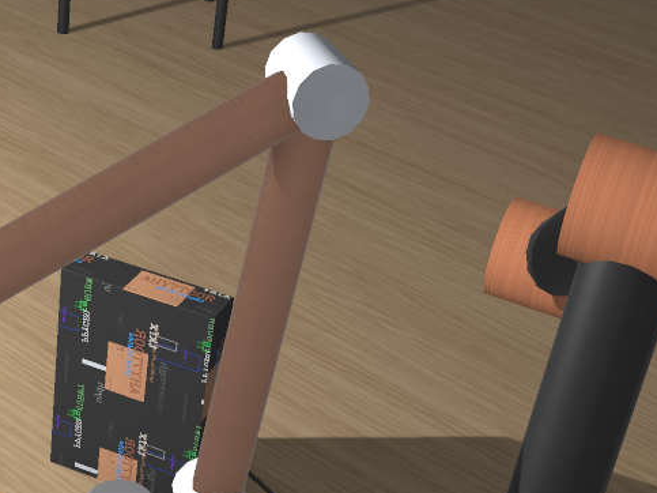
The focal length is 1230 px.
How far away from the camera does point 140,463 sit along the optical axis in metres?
1.547

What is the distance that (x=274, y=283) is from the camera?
1.144m

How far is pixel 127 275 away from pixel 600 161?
2.235 feet

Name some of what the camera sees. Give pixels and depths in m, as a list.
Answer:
- box (133, 372): 1.491 m

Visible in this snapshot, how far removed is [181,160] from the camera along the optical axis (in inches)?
40.65

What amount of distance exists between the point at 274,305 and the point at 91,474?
55.2 centimetres

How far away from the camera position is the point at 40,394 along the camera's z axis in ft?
5.656

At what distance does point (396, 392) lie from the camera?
1.867 m

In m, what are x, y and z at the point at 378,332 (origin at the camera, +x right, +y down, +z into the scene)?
(0.083, 0.142, 2.013)

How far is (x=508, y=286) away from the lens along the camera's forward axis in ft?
4.074

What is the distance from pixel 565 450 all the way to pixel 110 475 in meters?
0.732

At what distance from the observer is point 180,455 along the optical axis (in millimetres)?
1520

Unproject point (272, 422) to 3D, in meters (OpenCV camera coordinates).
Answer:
(-0.080, 0.252, 1.750)

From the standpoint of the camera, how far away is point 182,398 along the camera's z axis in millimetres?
1482
